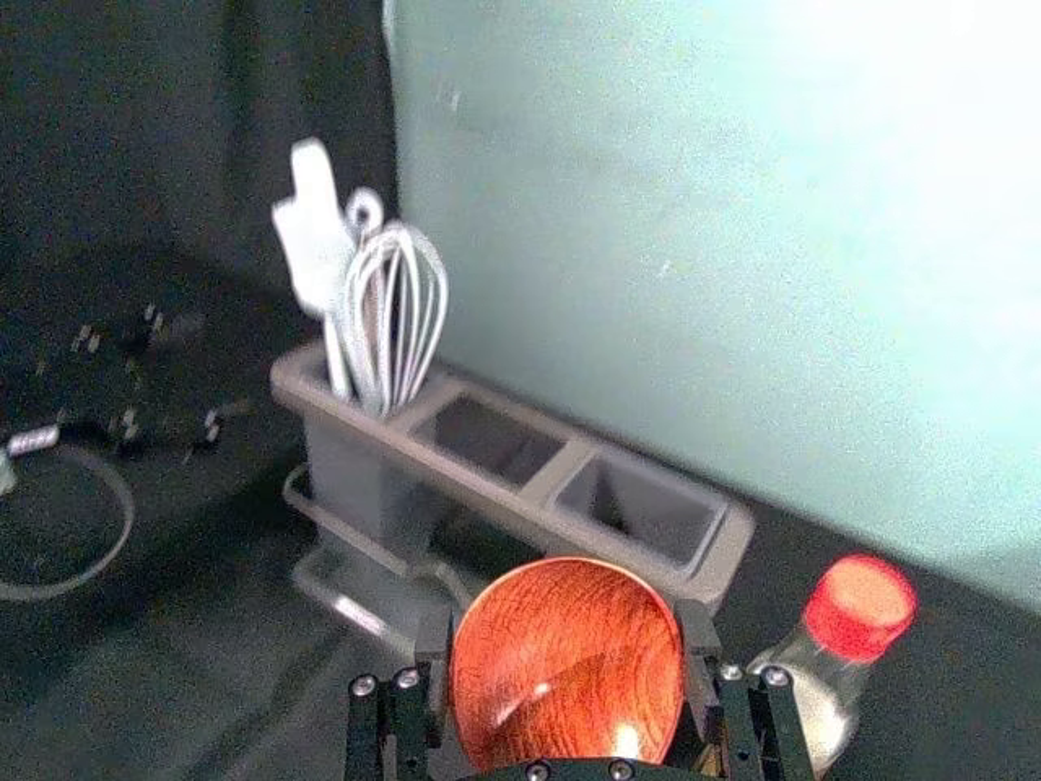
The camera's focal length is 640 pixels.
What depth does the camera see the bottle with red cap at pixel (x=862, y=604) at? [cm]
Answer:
22.6 centimetres
